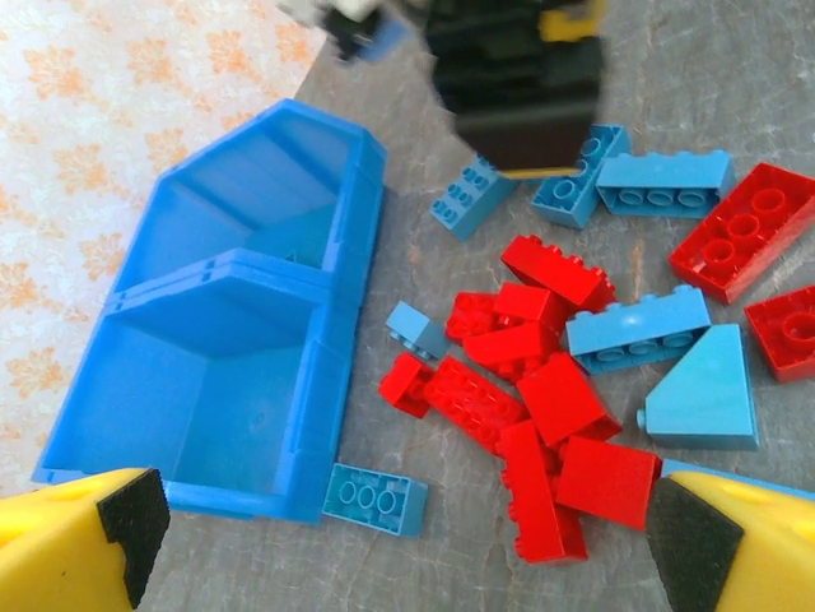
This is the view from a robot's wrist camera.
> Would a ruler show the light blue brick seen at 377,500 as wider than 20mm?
Yes
